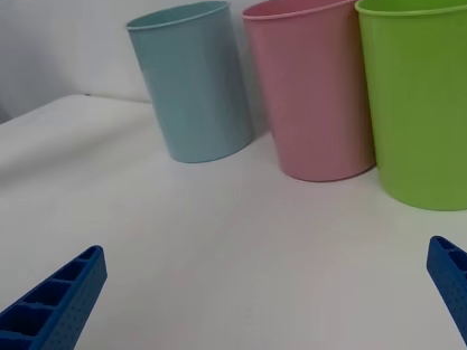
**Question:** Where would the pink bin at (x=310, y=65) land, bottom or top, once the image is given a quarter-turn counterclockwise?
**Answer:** top

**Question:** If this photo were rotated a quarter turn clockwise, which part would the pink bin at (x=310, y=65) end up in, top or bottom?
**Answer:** bottom

